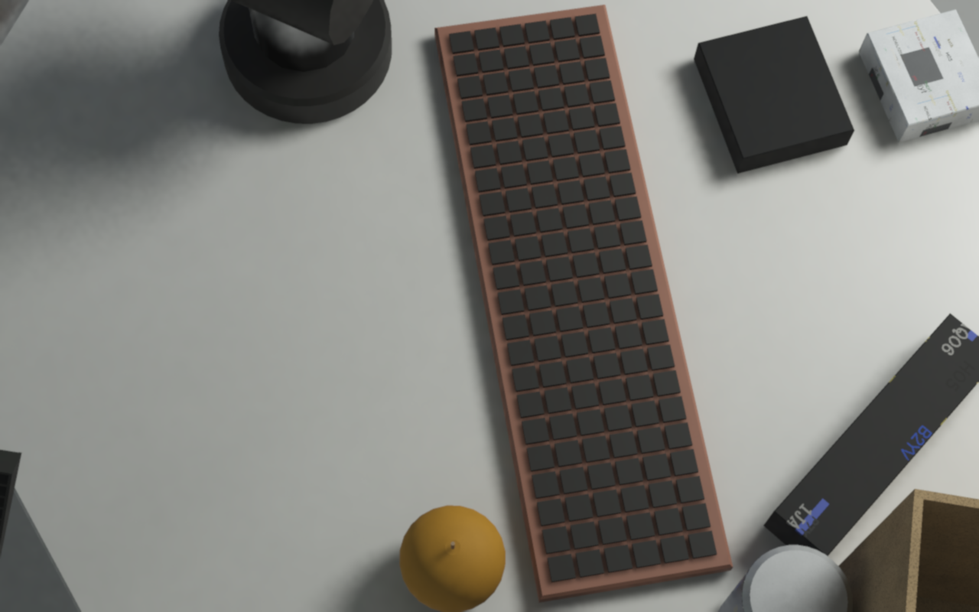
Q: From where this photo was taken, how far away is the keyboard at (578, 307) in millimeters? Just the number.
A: 1179
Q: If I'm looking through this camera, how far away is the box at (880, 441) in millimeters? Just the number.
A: 1126
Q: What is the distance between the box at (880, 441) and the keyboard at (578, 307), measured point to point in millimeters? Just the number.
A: 223
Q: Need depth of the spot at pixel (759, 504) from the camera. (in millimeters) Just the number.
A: 1149
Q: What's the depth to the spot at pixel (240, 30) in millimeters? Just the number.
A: 1231
